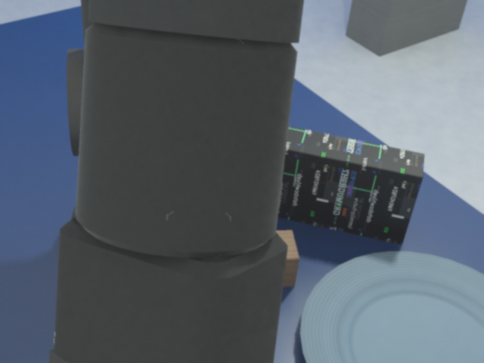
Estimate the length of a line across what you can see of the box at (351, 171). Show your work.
Real span ≈ 10.1 cm
Endpoints: (339, 231), (358, 140)
Span in the image = sqrt((358 - 339)^2 + (231 - 140)^2) = 93 px
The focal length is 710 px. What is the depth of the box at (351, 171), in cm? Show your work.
Distance from the camera = focal length * real span / span in the image = 710 * 10.1 / 93 = 77.1 cm
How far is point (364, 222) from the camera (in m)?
0.745
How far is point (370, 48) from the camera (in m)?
2.948
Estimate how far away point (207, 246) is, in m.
0.221
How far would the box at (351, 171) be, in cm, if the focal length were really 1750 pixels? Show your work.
Distance from the camera = focal length * real span / span in the image = 1750 * 10.1 / 93 = 190.1 cm
